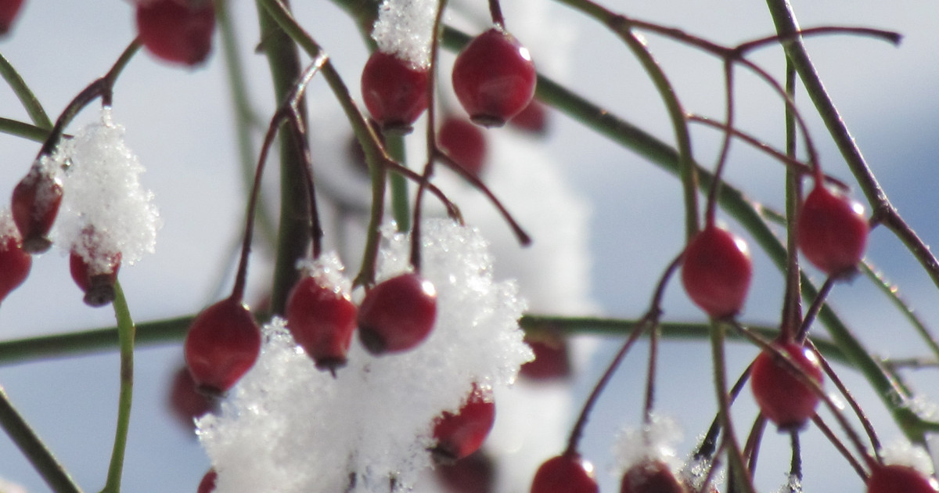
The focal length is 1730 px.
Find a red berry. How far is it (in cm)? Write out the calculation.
Pixel: (494, 78)
Edges: (490, 126), (498, 27)
Span in the image = √((498 − 490)² + (126 − 27)²) = 99 px
True span ≈ 1.0 cm
Depth = focal length × true span / span in the image = 1730 × 1.0 / 99 = 17.5 cm
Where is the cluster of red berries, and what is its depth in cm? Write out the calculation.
Pixel: (311, 327)
Edges: (185, 351), (435, 302)
Span in the image = √((435 − 185)² + (351 − 302)²) = 255 px
True span ≈ 2.4 cm
Depth = focal length × true span / span in the image = 1730 × 2.4 / 255 = 16.3 cm
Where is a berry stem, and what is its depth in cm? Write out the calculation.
Pixel: (790, 222)
Edges: (790, 62), (790, 338)
Span in the image = 338 − 62 = 276 px
True span ≈ 2.8 cm
Depth = focal length × true span / span in the image = 1730 × 2.8 / 276 = 17.6 cm
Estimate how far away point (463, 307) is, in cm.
16.9
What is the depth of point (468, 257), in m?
0.169
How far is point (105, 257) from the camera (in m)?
0.171
